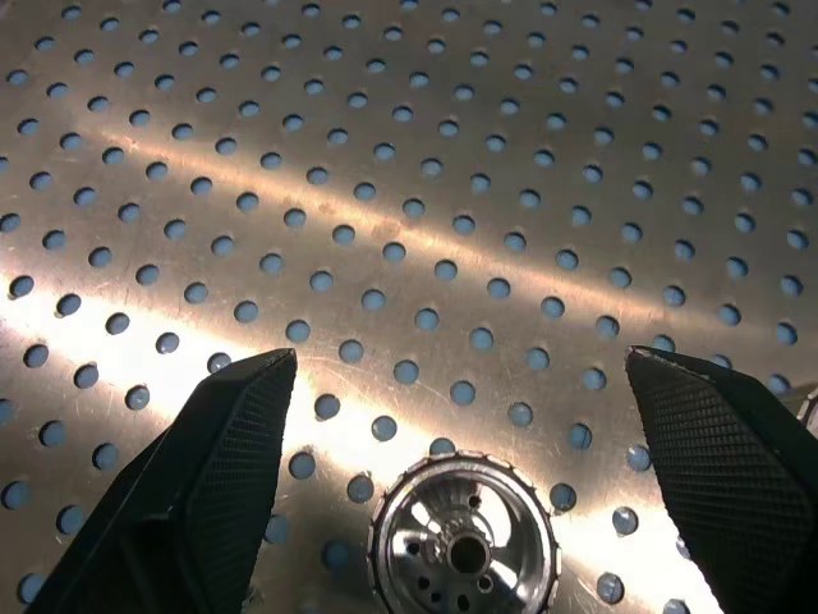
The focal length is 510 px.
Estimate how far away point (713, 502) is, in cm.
7.4
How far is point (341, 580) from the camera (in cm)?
12.2
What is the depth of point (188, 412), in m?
0.072
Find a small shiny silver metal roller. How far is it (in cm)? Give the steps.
Pixel: (463, 546)
Endpoints: (370, 531), (552, 533)
Size in pixels = sqrt((552 - 370)^2 + (533 - 531)^2) = 182 px
Real size: about 3.8 cm
Distance = focal length * real size / size in pixels = 510 * 3.8 / 182 = 10.6 cm
